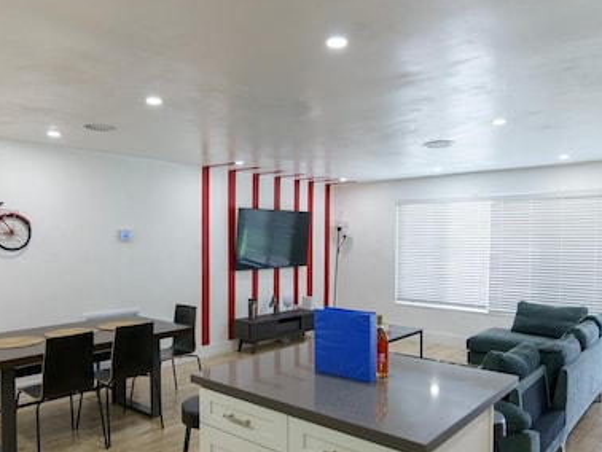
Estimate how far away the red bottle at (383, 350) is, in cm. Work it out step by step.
Opposite edges: (382, 314), (382, 379)
Real size: about 29.1 cm
Apparent size = 379 - 314 = 65 px
Focal length: about 500 px
Depth = focal length * real size / apparent size = 500 * 29.1 / 65 = 223.8 cm
